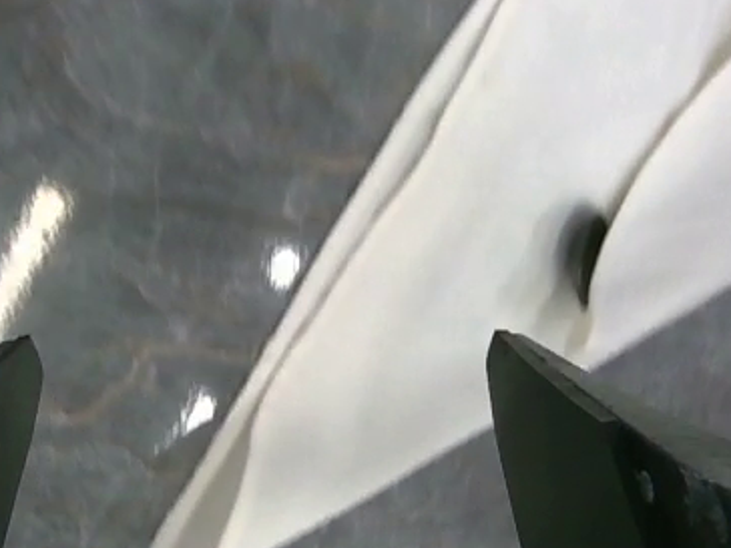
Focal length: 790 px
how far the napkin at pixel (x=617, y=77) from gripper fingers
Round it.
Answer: 12 inches
